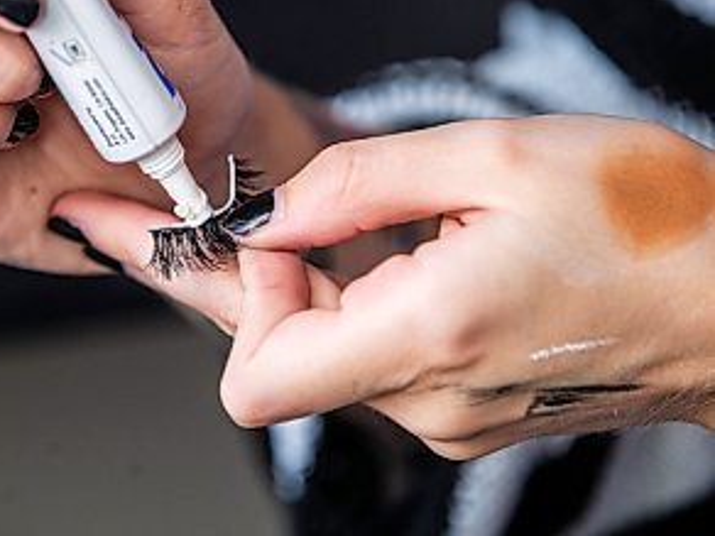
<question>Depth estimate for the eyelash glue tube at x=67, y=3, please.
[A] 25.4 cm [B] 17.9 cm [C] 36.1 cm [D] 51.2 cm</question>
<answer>[D]</answer>
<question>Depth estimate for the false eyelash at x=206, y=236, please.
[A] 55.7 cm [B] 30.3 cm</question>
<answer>[A]</answer>
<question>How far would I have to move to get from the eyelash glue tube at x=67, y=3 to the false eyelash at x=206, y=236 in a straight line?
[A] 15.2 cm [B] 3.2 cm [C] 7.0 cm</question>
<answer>[C]</answer>
